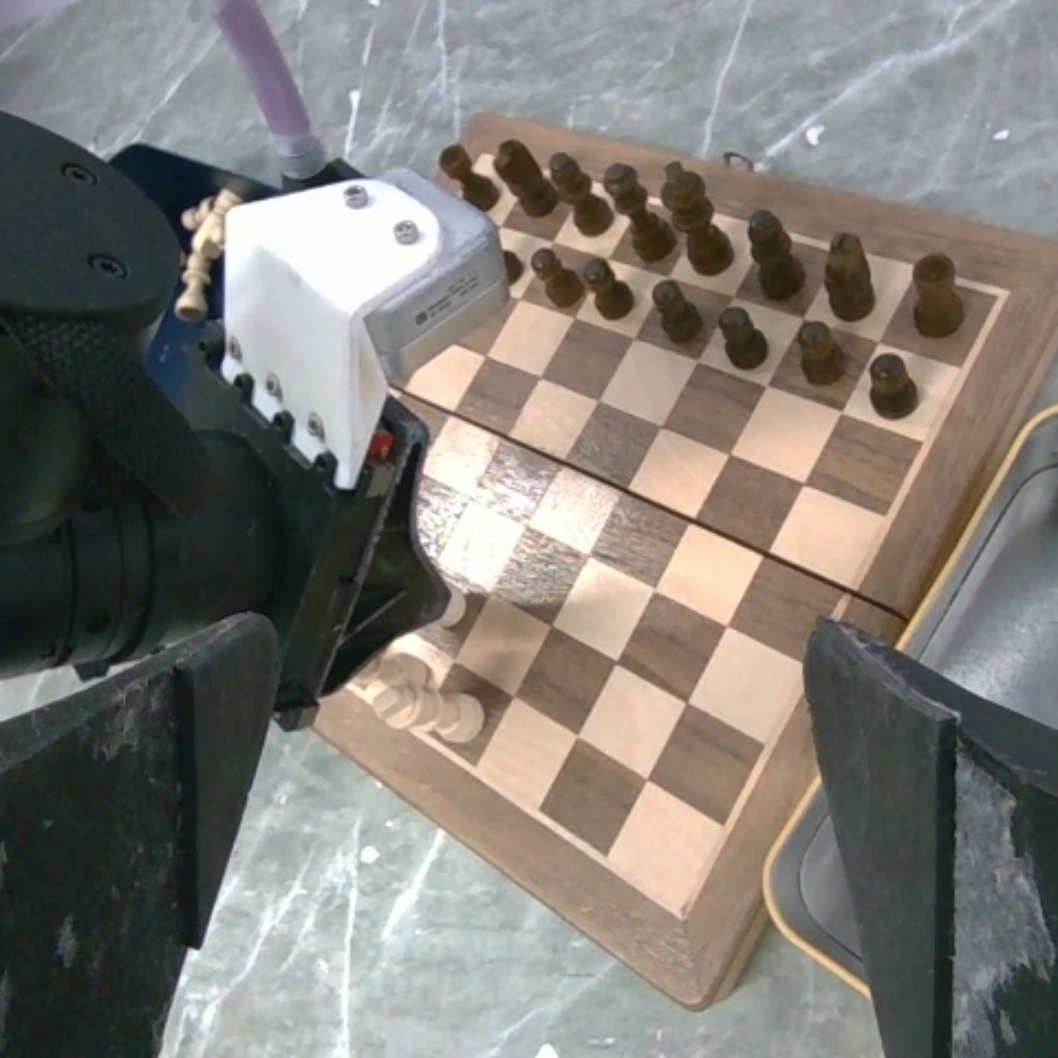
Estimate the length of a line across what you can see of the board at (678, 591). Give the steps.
Physical span: about 29.7 cm
Endpoints: (593, 938), (780, 179)
Apparent span = sqrt((780 - 593)^2 + (938 - 179)^2) = 782 px
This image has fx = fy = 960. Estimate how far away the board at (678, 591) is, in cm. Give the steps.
Distance from the camera = focal length * physical span / apparent span = 960 * 29.7 / 782 = 36.5 cm
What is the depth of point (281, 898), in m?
0.40
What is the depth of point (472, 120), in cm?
46.8
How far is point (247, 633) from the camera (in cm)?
14.0
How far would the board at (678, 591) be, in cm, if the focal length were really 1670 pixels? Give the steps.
Distance from the camera = focal length * physical span / apparent span = 1670 * 29.7 / 782 = 63.4 cm
